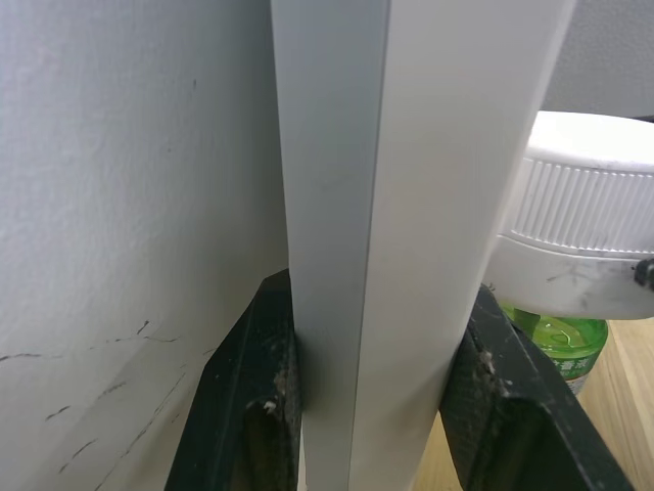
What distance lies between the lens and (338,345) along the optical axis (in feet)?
0.209

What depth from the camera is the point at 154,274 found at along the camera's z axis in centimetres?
8.5

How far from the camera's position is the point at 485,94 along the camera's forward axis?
0.049 meters

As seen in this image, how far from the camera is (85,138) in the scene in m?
0.067

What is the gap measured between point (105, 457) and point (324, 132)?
83 mm

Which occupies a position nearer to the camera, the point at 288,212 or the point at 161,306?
the point at 288,212

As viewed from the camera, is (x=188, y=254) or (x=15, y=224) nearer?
(x=15, y=224)

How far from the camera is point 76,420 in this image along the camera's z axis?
3.09 inches

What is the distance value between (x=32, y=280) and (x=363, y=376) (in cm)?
5.5

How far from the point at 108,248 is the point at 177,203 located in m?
0.016

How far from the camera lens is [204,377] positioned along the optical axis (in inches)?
2.40

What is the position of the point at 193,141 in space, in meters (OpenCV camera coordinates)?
(-0.027, -0.021, 0.084)

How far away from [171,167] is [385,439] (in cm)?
6.8

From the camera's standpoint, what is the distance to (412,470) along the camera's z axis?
0.291 ft

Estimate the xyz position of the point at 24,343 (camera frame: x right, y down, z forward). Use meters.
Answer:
(-0.049, 0.016, 0.066)

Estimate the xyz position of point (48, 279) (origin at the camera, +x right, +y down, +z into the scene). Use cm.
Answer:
(-4.5, 0.6, 6.7)

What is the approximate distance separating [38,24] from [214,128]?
3.5 cm

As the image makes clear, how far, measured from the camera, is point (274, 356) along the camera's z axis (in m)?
0.062

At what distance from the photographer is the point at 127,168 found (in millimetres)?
74

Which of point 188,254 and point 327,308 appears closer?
point 327,308
